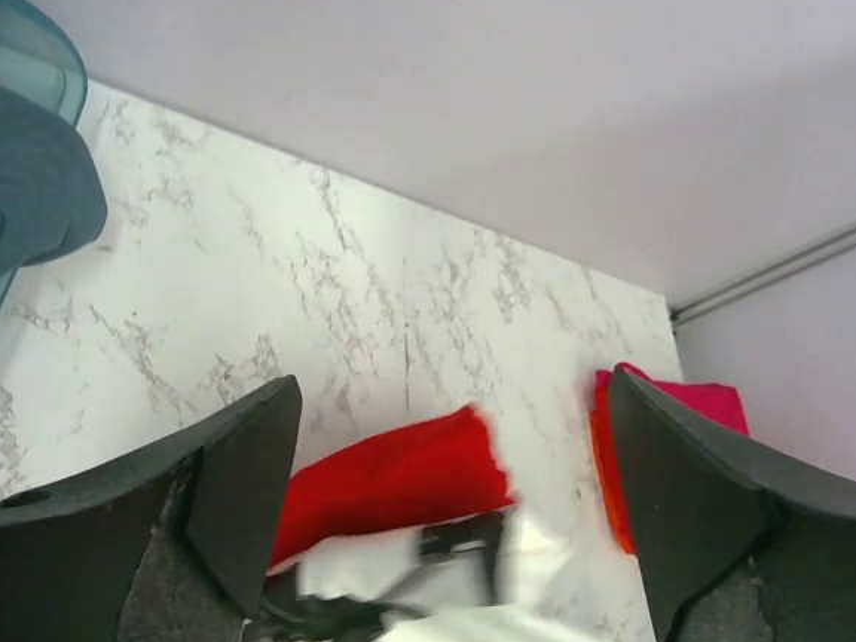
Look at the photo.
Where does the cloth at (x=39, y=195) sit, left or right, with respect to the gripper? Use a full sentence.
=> To center on the cloth at (x=39, y=195), the arm must translate left.
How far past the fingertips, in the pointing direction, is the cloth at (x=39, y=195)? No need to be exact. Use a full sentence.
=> Along where the gripper points, the separation between its tips and the cloth at (x=39, y=195) is 21 centimetres.
